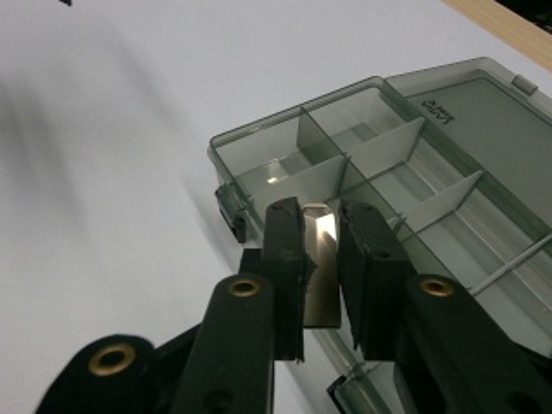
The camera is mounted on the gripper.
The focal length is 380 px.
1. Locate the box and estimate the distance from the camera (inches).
(440, 199), 8.1 inches
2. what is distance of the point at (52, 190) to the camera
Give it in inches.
about 9.7 inches
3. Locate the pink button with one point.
This image doesn't seem to have a pink button in it.
